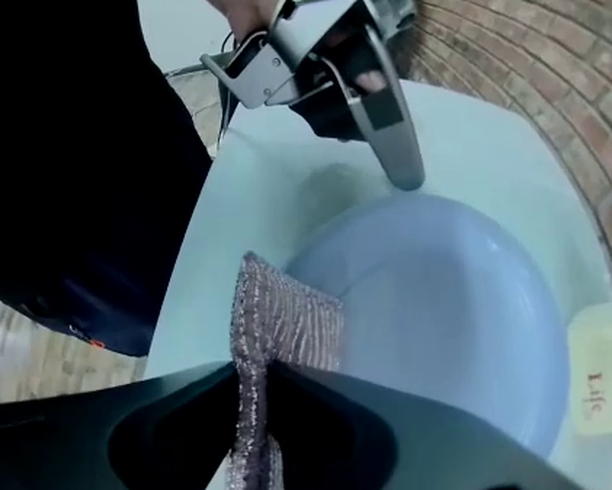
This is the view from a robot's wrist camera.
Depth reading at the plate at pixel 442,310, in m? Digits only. 0.158
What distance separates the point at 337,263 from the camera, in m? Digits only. 0.162
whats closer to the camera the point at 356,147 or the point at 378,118 point at 378,118
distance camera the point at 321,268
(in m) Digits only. 0.160
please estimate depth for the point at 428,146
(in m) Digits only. 0.261
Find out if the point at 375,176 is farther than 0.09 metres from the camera yes
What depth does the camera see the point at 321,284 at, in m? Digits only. 0.156
